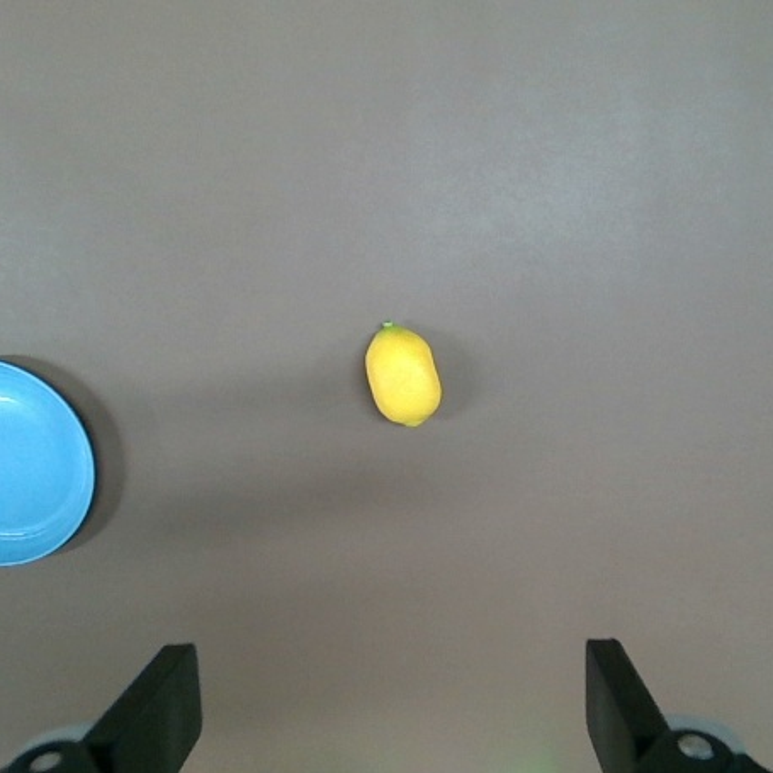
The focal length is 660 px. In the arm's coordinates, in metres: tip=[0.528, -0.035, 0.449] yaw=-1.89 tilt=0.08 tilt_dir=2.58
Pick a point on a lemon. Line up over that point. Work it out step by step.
Lemon: at (405, 383)
Where the gripper would land: (428, 389)
Gap right in the picture ≈ -0.019 m
Gap up in the picture ≈ 0.006 m
Picture right, in the arm's axes = (cos(yaw), sin(yaw)) = (cos(-1.89), sin(-1.89)) = (-0.314, -0.949)
Picture up, in the arm's axes = (-sin(yaw), cos(yaw)) = (0.949, -0.314)
Move = gap right · picture right + gap up · picture up = -0.019 · (-0.314, -0.949) + 0.006 · (0.949, -0.314) = (0.012, 0.016) m
New position = tip + move = (0.528, -0.035) + (0.012, 0.016) = (0.540, -0.019) m
Length of the move = √(0.012² + 0.016²) = 0.02000 m
Already lined up (within 0.02 m)? 0.02000 ≥ 0.02, so no
